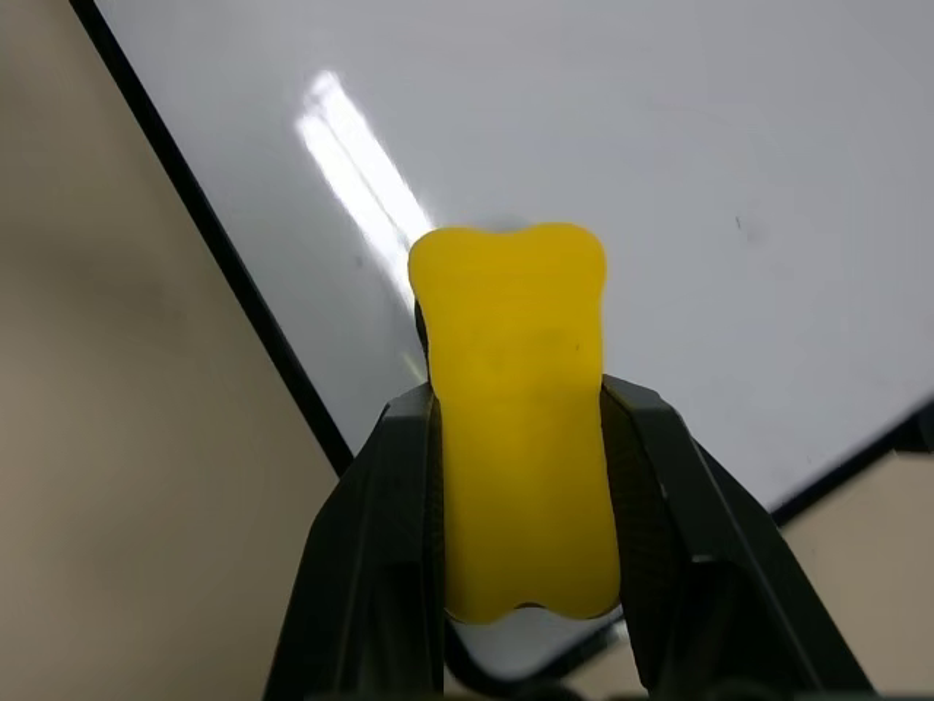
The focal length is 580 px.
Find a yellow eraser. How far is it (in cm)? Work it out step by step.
Position in the image: (514, 424)
Endpoints: (506, 233), (522, 606)
Size in the image = √((522 − 506)² + (606 − 233)²) = 373 px
Real size ≈ 6.1 cm
Distance = focal length × real size ÷ size in the image = 580 × 6.1 ÷ 373 = 9.5 cm
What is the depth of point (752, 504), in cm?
6.7
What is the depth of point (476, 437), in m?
0.090
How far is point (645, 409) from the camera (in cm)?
8.1
